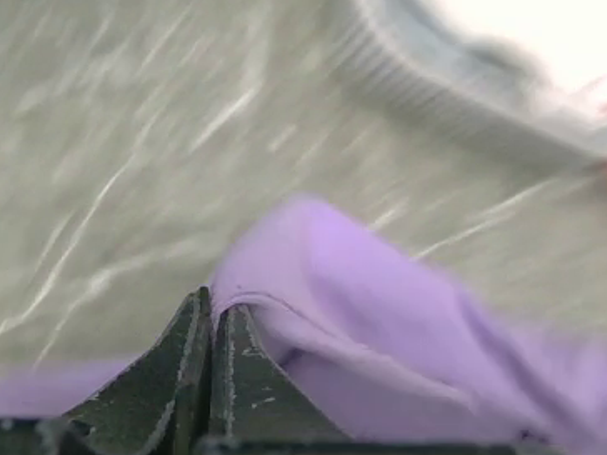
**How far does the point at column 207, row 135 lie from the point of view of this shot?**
49.1 centimetres

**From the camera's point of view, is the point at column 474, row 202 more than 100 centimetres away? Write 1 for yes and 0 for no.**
0

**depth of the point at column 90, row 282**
41.4 centimetres

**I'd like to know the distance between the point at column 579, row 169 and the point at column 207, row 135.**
41.4 centimetres

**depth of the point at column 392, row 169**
57.3 centimetres

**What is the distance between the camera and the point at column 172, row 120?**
48.0 centimetres

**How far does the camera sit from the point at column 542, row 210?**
65.4 centimetres

